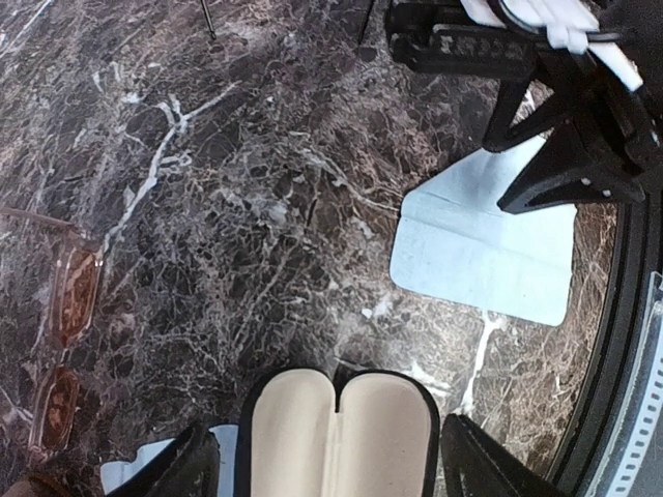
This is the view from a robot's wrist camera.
> Work out how far the spot at pixel (51, 414) is from the camera's viewpoint. I need it in centimetres. Roughly is fine. Leave out the unit.
17
> Please tell me the depth of the spot at pixel (164, 354) as seen from the camera. I need it in centimetres. Roughly is fine. Leave out the unit.
18
> the depth at the spot at pixel (405, 141) (centimetres)? Roughly is fine. Leave out the unit.
22
> What is the depth value of the spot at pixel (60, 356) (centimetres)? Roughly is fine. Leave out the unit.
18
